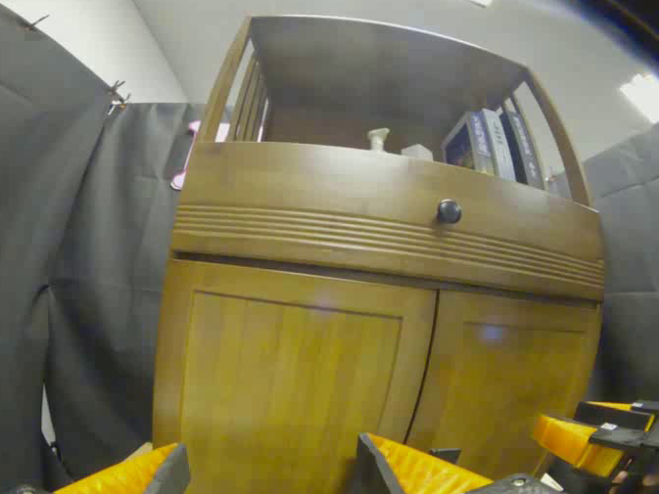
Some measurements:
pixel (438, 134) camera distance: 86 cm
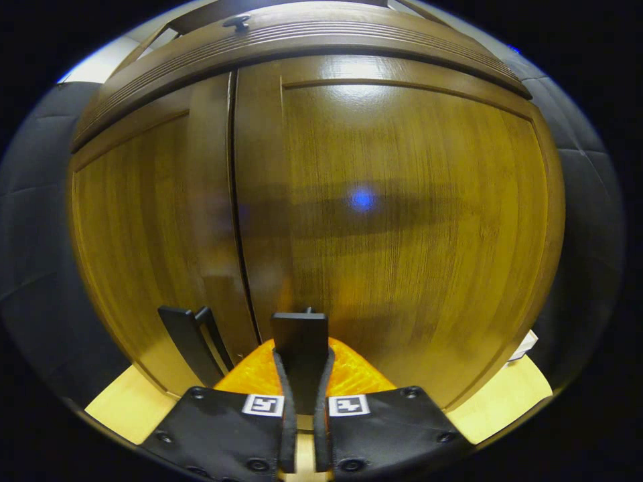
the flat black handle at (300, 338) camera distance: 10 cm
